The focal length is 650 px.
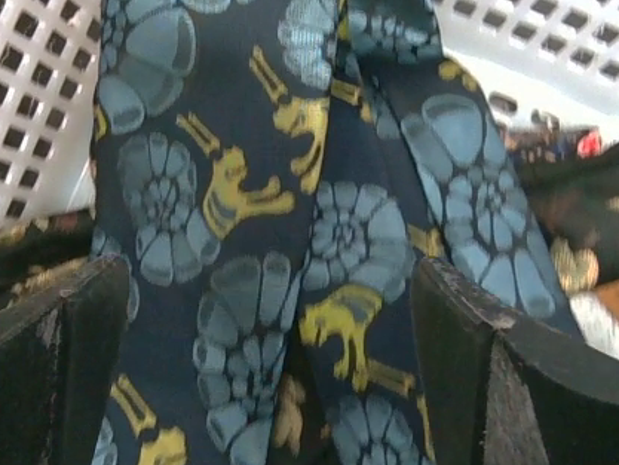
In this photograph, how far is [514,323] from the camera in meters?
0.104

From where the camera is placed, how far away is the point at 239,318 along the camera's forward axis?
0.560ft

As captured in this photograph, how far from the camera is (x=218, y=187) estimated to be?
0.558ft

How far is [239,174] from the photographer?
16.8 cm

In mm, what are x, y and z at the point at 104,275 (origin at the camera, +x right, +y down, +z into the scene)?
(-42, 9, 132)

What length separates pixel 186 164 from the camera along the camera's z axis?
0.565 ft

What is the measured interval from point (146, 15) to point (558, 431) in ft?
0.469

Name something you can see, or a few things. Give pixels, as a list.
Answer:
- blue paisley tie (248, 173)

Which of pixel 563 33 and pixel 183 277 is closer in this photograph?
pixel 183 277

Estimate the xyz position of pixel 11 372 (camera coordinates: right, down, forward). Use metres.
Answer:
(-0.041, 0.019, 0.089)

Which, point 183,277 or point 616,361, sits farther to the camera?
point 183,277

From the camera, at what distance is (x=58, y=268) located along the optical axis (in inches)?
7.55

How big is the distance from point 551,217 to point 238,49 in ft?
0.332

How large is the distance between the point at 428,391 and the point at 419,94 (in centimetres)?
8.8

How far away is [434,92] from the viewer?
0.605 ft

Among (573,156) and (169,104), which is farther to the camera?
(573,156)

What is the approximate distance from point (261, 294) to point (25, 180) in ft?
0.301

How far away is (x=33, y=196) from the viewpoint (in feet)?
0.672
